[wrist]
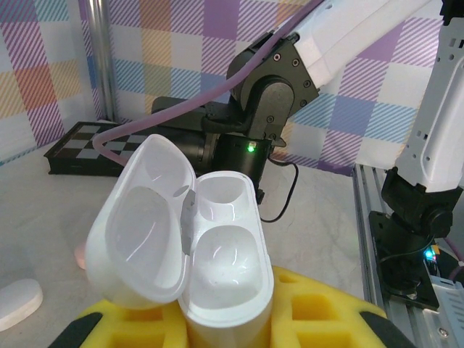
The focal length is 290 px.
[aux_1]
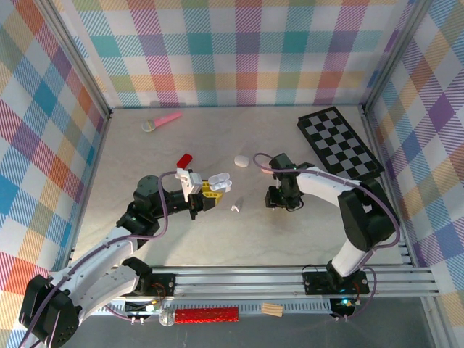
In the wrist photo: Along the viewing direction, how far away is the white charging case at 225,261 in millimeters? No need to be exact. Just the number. 69
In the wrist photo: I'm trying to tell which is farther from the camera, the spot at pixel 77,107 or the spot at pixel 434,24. spot at pixel 77,107
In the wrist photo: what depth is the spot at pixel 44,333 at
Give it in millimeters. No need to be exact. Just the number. 309
